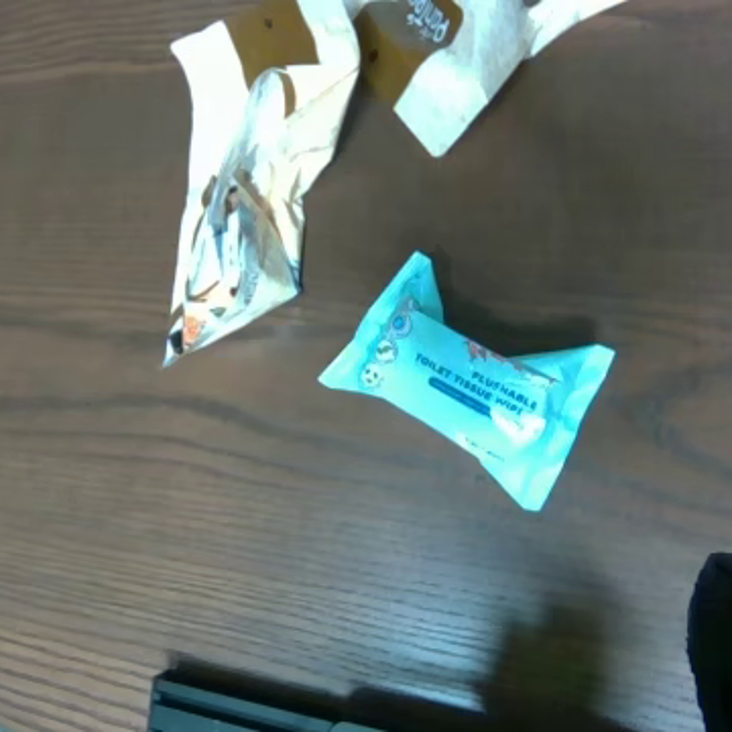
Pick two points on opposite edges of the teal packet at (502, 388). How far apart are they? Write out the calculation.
Real size: about 11.8 cm
Endpoints: (370, 307), (576, 434)
Size in pixels = sqrt((576 - 370)^2 + (434 - 307)^2) = 242 px
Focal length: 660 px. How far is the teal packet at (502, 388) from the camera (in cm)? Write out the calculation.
Distance from the camera = focal length * real size / size in pixels = 660 * 11.8 / 242 = 32.2 cm
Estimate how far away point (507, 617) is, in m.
0.330
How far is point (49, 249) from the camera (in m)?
0.465
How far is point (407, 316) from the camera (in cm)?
32.9
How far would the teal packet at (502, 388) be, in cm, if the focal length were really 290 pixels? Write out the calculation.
Distance from the camera = focal length * real size / size in pixels = 290 * 11.8 / 242 = 14.1 cm
